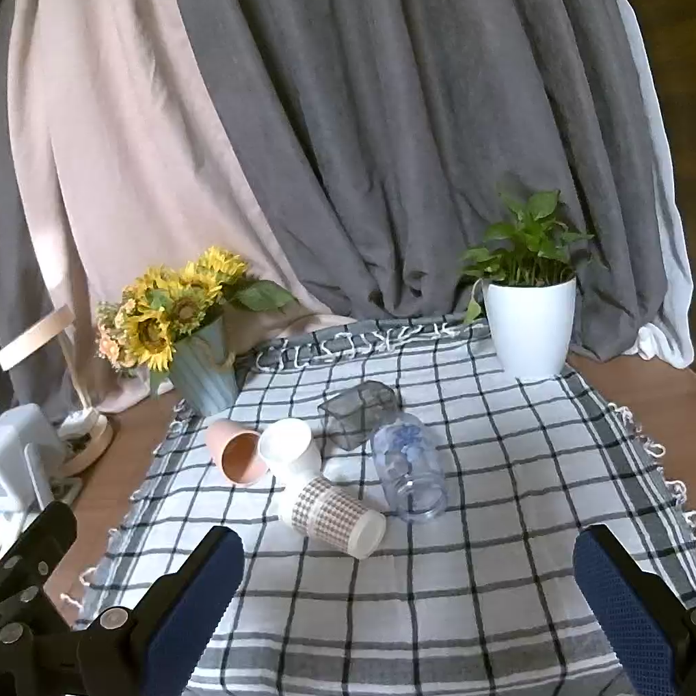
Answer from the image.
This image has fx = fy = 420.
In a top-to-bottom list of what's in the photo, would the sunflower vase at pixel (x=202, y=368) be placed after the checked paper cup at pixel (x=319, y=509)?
no
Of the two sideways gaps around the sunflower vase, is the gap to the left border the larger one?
no
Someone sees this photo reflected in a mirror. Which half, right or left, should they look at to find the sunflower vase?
right
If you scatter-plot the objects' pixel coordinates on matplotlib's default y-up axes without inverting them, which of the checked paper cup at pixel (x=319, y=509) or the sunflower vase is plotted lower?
the sunflower vase
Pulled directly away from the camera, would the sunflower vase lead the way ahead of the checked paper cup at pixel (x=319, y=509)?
yes
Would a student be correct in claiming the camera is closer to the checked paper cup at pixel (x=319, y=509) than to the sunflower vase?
yes
